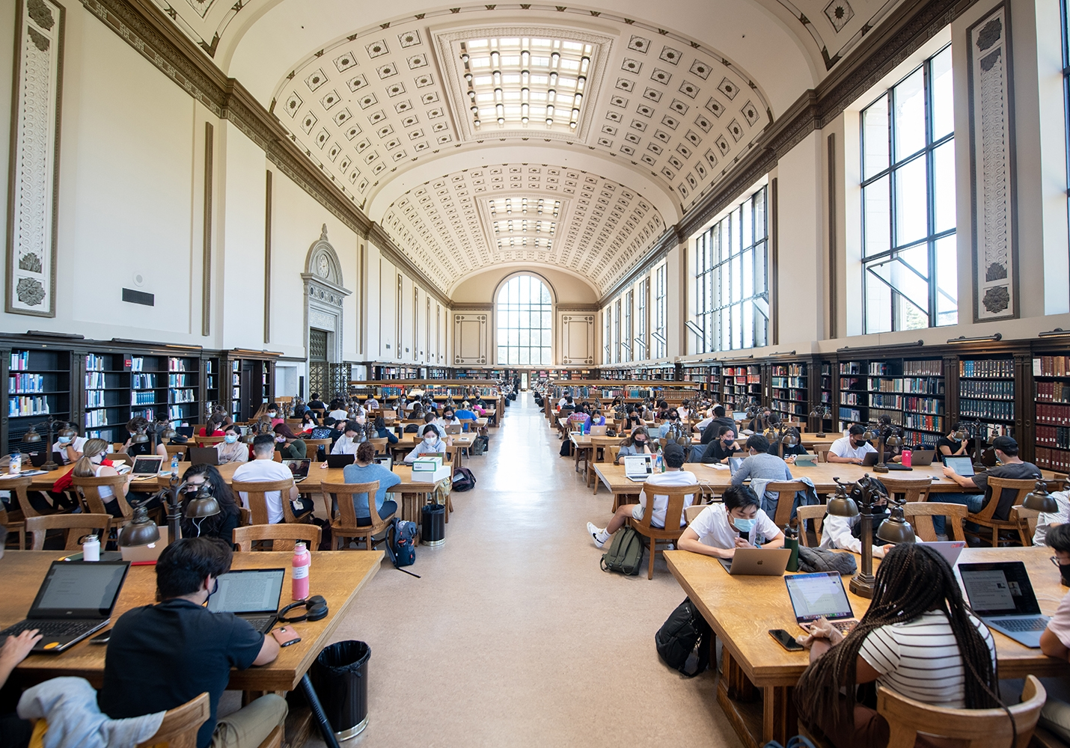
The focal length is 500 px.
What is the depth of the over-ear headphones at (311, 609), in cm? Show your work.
Edges: (277, 618), (327, 604)
Physical size across the view: about 22.8 cm
Size in the image = sqrt((327 - 277)^2 + (618 - 604)^2) = 52 px
Depth = focal length * physical size / size in the image = 500 * 22.8 / 52 = 219.2 cm
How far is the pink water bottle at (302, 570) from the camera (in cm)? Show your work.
Edges: (301, 541), (301, 599)
Physical size across the view: about 27.4 cm
Size in the image = 599 - 541 = 58 px
Depth = focal length * physical size / size in the image = 500 * 27.4 / 58 = 236.2 cm
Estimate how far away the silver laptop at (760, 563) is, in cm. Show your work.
Edges: (732, 560), (787, 562)
Physical size across the view: about 29.6 cm
Size in the image = sqrt((787 - 732)^2 + (562 - 560)^2) = 55 px
Depth = focal length * physical size / size in the image = 500 * 29.6 / 55 = 269.1 cm
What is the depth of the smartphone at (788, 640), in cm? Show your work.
Edges: (772, 628), (798, 651)
Physical size across the view: about 13.6 cm
Size in the image = sqrt((798 - 772)^2 + (651 - 628)^2) = 35 px
Depth = focal length * physical size / size in the image = 500 * 13.6 / 35 = 194.3 cm
